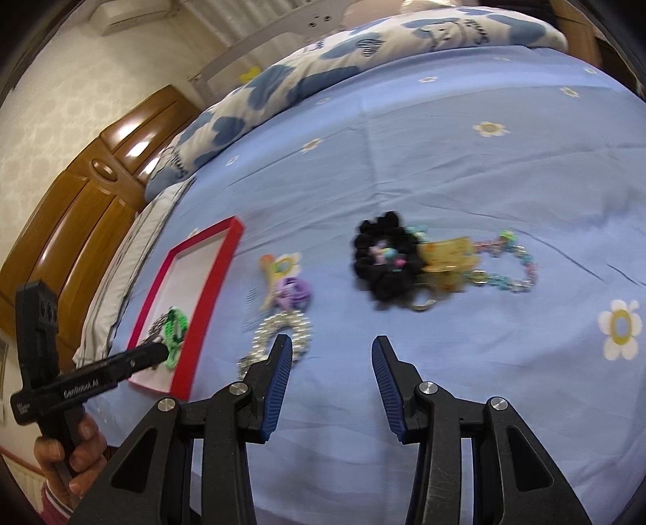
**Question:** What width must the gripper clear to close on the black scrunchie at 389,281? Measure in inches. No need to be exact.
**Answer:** 2 inches

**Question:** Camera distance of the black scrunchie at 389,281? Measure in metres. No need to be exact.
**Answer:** 0.18 metres

